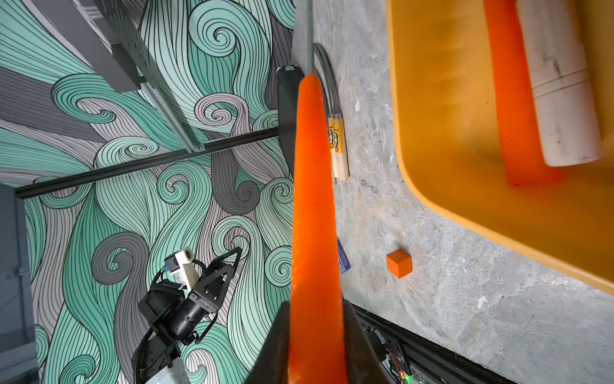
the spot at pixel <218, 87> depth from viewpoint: 652 millimetres
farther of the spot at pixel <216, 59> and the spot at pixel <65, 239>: the spot at pixel <65, 239>
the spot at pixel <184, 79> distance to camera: 586 millimetres
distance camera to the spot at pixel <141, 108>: 628 millimetres
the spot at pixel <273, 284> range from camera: 847 millimetres
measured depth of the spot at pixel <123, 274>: 719 millimetres
